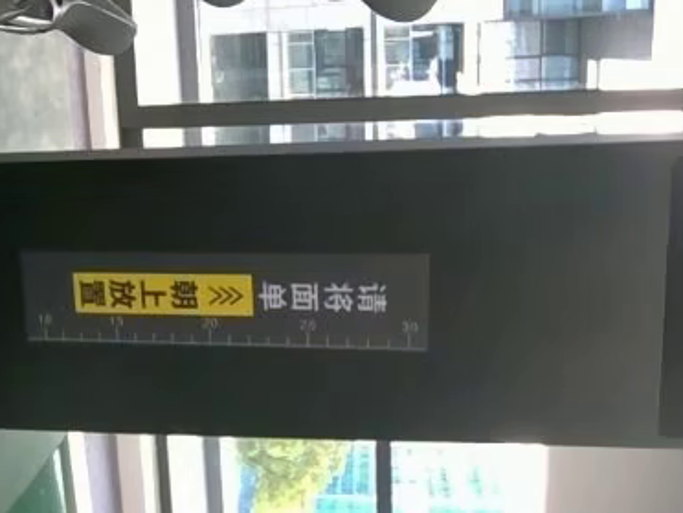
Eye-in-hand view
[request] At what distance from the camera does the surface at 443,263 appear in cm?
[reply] Maybe 31.5 cm.
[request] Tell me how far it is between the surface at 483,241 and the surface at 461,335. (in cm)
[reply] Close to 3.8 cm.
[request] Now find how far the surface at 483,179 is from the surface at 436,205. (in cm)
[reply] 2.0 cm or so.
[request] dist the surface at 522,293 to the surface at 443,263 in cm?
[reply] Roughly 3.2 cm.
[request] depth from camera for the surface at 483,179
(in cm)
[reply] It's about 30.9 cm away.
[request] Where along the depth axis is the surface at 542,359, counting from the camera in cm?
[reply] 32.7 cm.
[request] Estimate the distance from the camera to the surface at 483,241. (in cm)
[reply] The surface at 483,241 sits about 31.4 cm away.
